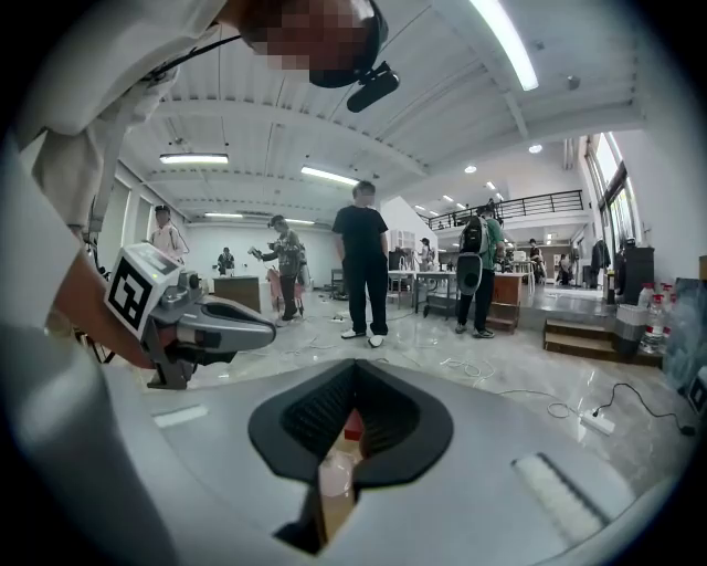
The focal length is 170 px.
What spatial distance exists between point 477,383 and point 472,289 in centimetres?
104.4

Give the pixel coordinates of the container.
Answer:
(335, 473)

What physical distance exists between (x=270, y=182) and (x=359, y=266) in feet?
10.886

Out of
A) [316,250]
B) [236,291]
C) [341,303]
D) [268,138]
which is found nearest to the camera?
[236,291]

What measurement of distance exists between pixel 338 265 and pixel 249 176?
14.731 ft

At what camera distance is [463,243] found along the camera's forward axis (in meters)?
1.791

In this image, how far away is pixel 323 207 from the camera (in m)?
5.238

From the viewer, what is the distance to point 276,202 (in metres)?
4.663

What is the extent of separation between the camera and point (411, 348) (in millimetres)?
1671

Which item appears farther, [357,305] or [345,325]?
[345,325]

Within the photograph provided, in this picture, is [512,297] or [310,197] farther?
[310,197]

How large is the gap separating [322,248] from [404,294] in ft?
12.596

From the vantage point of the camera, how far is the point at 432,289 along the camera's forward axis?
10.584 feet

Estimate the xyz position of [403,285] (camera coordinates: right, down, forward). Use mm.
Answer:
(1170, 169, 4109)

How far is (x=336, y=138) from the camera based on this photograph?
2202 mm

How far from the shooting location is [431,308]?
3144 millimetres

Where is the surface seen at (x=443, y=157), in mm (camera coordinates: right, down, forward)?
(1634, -2306, 2545)

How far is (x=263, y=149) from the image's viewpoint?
2.261 metres
